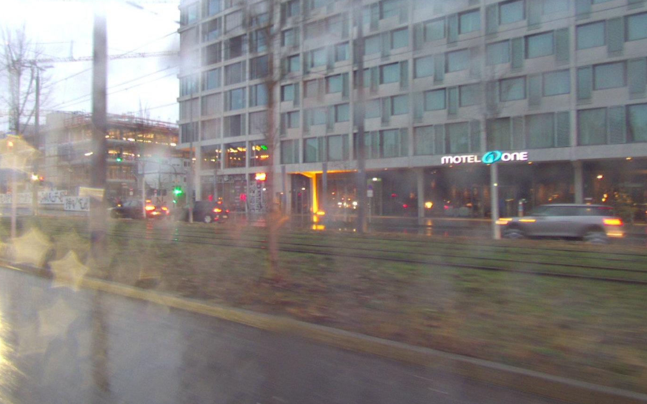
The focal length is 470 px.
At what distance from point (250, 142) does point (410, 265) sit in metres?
45.7

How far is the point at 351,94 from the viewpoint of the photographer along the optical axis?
1695 inches

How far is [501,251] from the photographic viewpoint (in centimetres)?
1171

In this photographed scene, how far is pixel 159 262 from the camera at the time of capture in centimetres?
953

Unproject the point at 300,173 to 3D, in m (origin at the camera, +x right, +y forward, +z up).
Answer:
(-2.36, 46.44, 2.76)

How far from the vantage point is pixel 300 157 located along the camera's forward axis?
46358 millimetres

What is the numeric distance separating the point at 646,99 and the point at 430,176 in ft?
50.0

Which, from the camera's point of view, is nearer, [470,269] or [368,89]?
[470,269]

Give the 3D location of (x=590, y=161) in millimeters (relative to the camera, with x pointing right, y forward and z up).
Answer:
(18342, 34861, 2799)

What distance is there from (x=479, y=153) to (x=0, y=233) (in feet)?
104

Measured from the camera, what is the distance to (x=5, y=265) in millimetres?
9013

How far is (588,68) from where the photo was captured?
33224 mm

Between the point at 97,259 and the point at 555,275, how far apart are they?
28.6ft

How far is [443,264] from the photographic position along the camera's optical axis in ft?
30.4

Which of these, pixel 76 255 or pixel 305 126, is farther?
pixel 305 126

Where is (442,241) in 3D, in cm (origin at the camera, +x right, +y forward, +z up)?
(367, 1524, -118)

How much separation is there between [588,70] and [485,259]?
28629 millimetres

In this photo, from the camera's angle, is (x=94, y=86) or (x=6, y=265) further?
(x=94, y=86)

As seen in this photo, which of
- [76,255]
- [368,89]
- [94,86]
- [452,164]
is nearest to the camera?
[94,86]

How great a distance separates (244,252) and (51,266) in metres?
4.22

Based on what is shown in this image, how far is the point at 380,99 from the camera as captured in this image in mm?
41511

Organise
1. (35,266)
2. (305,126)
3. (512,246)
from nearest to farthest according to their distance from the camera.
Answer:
(35,266) → (512,246) → (305,126)

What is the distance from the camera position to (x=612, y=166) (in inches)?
1345
